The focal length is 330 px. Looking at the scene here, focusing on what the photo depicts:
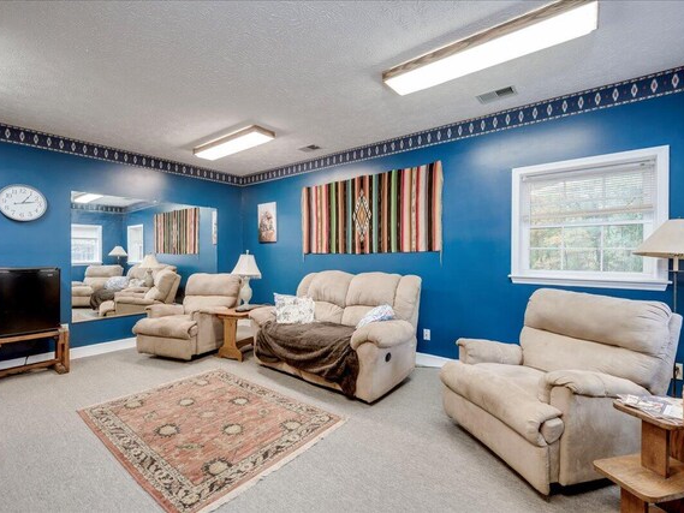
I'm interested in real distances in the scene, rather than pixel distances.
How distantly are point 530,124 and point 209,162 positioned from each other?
419cm

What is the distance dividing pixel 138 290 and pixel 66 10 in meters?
3.61

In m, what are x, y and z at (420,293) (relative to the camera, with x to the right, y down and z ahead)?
(0.86, 0.41, 3.71)

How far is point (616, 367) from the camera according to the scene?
6.77 feet

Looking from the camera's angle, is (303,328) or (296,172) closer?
(303,328)

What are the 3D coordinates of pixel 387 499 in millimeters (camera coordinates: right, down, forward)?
(235, 1266, 1739)

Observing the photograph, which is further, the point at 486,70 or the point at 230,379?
the point at 230,379

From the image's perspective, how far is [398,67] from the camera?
96.3 inches

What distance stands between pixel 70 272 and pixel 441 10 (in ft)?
15.2

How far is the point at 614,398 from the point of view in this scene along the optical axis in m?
1.79

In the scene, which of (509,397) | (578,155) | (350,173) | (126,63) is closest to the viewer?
(509,397)

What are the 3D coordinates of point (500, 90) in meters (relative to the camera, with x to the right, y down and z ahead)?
(1.36, -1.42, 2.88)

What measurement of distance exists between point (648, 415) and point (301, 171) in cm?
458

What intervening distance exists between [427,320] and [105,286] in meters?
4.13

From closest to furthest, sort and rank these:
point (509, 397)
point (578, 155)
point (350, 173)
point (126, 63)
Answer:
1. point (509, 397)
2. point (126, 63)
3. point (578, 155)
4. point (350, 173)

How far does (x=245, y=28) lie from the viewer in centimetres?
203

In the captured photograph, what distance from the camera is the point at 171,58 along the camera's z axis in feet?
7.55

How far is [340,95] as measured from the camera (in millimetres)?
2930

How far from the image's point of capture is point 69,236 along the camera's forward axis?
13.0ft

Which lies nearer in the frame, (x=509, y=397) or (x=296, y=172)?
(x=509, y=397)

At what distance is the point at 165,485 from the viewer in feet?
5.90

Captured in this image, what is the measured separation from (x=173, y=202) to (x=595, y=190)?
17.1 ft

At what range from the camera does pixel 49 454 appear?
6.71 ft
